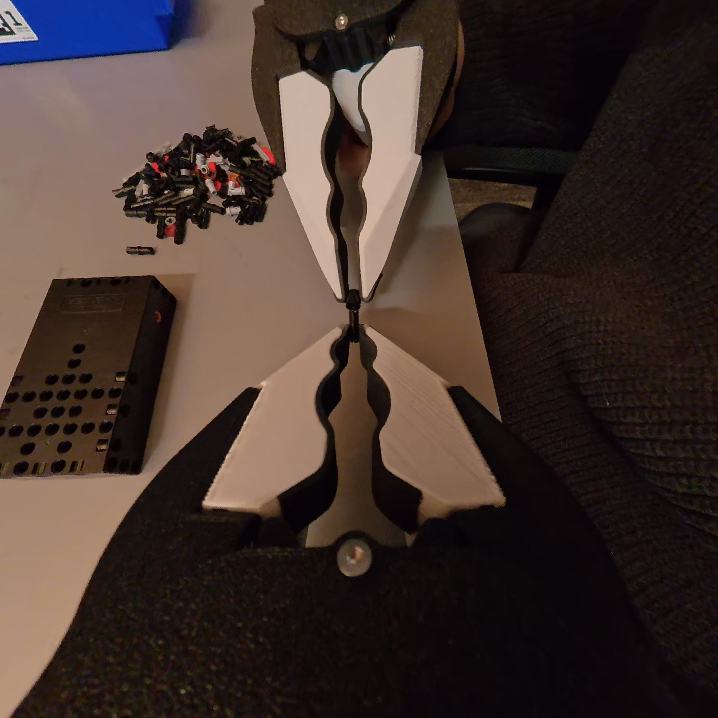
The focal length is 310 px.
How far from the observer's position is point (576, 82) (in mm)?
202

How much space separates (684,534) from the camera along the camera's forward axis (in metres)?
0.135

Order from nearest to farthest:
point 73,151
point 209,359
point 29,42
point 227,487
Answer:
point 227,487 < point 209,359 < point 73,151 < point 29,42

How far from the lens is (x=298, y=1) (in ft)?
0.432

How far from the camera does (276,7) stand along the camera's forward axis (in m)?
0.134

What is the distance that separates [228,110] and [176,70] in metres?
0.087

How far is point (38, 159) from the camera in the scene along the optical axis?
248 millimetres

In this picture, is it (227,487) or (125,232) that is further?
(125,232)

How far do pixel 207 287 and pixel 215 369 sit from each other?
5.8 centimetres

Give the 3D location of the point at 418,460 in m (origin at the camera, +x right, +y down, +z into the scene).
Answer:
(0.014, 0.024, 0.073)

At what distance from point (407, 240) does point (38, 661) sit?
0.278 metres

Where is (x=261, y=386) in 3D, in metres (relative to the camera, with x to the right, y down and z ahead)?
(-0.031, 0.009, 0.096)

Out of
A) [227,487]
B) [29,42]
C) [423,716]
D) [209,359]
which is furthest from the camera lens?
[29,42]

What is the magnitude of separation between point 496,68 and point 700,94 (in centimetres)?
11.3

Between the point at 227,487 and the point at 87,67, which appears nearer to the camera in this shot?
the point at 227,487

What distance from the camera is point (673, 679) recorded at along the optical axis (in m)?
0.139

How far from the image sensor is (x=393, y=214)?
139 mm

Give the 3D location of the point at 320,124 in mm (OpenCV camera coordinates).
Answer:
(-17, -105, 140)

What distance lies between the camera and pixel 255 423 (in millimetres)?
82

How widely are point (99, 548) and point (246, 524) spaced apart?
140 millimetres

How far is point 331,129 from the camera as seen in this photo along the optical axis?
0.142 m

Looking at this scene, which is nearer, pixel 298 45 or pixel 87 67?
pixel 298 45

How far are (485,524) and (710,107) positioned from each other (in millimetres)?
188
